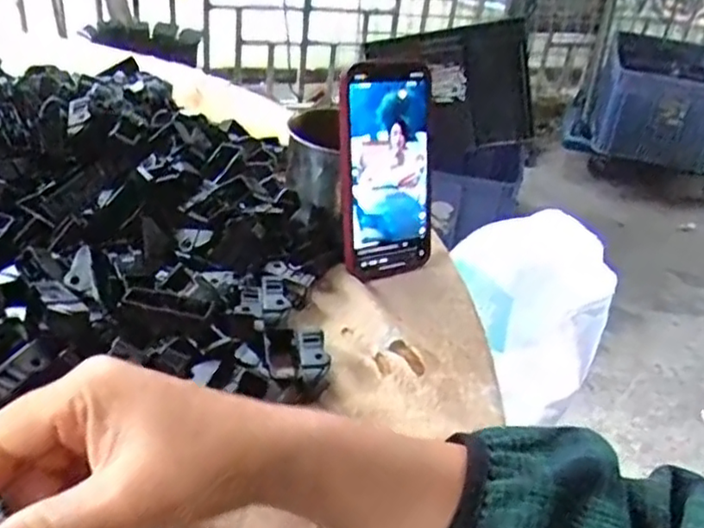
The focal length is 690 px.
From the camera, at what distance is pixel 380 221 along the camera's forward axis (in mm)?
539

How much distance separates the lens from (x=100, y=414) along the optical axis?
0.237 meters

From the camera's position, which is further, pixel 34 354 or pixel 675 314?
pixel 675 314

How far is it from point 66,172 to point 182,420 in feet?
1.161

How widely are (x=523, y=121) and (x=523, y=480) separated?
5.326 feet

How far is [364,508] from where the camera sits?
280mm

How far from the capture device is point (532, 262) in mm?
1001

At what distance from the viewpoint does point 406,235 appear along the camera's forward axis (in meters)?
0.556

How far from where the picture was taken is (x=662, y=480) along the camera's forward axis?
32.4 centimetres

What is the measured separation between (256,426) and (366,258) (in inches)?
11.91

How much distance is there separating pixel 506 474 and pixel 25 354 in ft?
0.842

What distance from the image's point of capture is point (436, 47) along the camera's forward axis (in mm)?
1873

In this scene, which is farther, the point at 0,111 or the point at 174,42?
the point at 174,42

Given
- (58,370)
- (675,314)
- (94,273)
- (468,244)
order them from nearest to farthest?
1. (58,370)
2. (94,273)
3. (468,244)
4. (675,314)

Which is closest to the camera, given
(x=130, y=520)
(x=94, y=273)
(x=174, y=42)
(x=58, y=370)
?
(x=130, y=520)

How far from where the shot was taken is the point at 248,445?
0.243m

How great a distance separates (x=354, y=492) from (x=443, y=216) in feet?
5.934

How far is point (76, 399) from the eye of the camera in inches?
9.36

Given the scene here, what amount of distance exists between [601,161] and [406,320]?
2.479 metres

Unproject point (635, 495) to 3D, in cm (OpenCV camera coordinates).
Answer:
(12.7, 10.4, 30.9)

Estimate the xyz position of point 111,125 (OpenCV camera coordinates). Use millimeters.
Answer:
(-189, -109, 542)

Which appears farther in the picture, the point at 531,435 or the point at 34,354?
the point at 34,354

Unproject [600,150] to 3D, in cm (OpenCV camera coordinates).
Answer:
(97.8, -44.7, 270.9)
